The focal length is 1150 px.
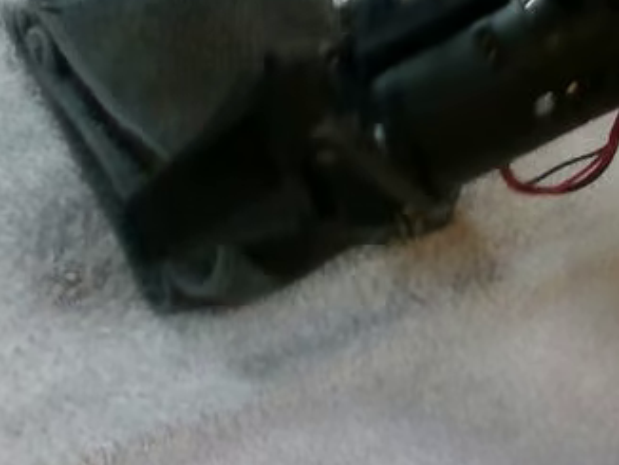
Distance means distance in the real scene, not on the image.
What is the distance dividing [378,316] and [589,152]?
0.167 m

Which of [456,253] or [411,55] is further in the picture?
[456,253]

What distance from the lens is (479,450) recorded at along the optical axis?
0.435 m

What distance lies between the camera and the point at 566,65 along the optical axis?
294 millimetres

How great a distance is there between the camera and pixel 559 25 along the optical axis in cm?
29.0

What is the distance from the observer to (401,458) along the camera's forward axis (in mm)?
417

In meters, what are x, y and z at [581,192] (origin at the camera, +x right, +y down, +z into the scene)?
(0.127, -0.018, 0.531)

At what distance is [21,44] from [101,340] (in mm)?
111

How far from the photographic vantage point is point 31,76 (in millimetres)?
409

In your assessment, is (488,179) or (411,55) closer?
(411,55)

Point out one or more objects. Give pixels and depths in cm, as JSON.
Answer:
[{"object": "folded dark grey-green towel", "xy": [187, 48], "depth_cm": 43.3}]

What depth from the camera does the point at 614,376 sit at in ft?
1.599

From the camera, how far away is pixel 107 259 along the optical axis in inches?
15.49

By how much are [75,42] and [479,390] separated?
0.198 meters

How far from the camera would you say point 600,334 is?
495mm

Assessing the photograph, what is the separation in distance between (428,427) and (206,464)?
9.1 cm

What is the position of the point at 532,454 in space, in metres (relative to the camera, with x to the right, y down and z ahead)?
(0.086, 0.086, 0.446)
